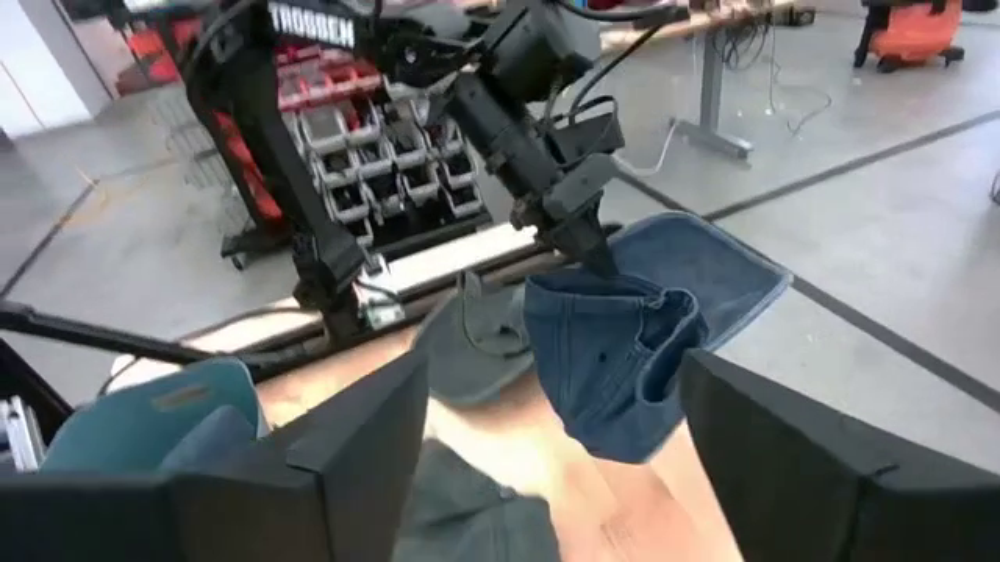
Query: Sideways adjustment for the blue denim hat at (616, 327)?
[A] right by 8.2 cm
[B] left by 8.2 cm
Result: [A] right by 8.2 cm
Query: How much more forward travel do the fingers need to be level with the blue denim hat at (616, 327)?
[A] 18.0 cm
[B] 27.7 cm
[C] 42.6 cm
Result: [B] 27.7 cm
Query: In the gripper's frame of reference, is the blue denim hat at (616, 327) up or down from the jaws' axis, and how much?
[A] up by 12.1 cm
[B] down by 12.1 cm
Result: [B] down by 12.1 cm
